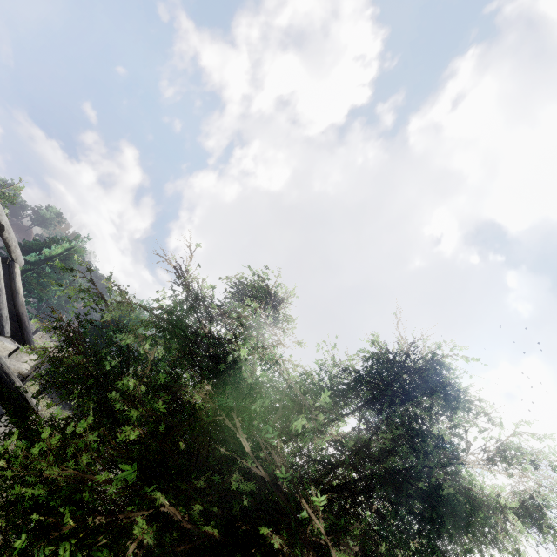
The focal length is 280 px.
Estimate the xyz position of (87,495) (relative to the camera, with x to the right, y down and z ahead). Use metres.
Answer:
(-0.82, 0.93, 1.19)

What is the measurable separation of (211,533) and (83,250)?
34591mm

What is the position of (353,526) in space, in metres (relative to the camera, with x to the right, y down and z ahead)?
(0.33, 1.10, 1.24)

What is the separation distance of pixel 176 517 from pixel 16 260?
17.9 meters

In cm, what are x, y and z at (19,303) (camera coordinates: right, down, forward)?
(-1227, 118, 1320)

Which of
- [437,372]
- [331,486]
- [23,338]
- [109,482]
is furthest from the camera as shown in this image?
[23,338]

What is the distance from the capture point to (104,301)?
10.3ft

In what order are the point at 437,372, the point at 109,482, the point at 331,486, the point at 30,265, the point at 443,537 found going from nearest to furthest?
the point at 109,482 < the point at 443,537 < the point at 331,486 < the point at 437,372 < the point at 30,265

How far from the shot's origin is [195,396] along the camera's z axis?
2.14 meters

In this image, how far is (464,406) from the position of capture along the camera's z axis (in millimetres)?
3596

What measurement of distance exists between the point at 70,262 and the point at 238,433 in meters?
33.9

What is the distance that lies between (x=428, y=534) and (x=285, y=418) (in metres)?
1.94

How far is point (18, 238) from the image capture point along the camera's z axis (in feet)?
258

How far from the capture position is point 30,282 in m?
25.8

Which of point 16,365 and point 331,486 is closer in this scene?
point 331,486

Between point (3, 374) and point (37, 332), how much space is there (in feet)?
122

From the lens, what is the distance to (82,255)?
28734 mm

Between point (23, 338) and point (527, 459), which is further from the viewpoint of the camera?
point (23, 338)

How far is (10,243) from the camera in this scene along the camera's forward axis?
41.1 ft

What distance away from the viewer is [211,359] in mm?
3359

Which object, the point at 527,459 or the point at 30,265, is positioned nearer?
the point at 527,459

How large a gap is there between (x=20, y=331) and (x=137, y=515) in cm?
1658

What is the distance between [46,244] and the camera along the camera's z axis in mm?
27672
